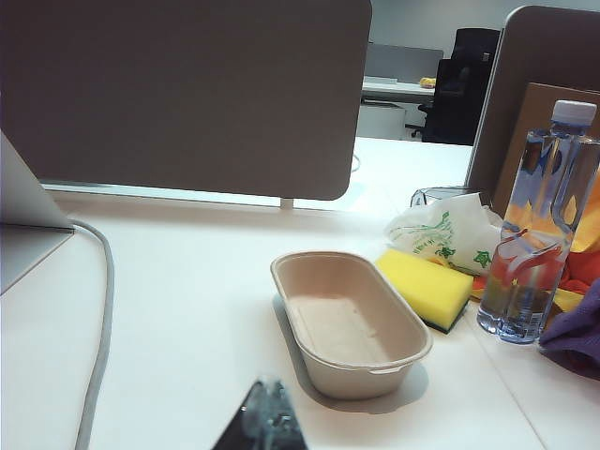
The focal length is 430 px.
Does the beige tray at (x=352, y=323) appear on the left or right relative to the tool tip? right
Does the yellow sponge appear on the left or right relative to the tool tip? right
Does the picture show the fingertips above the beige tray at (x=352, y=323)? no
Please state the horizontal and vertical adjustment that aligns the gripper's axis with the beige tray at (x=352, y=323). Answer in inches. 2.0 inches to the right / 9.0 inches down
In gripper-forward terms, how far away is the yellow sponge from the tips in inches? 11.2 inches
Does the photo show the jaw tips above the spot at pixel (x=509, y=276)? no
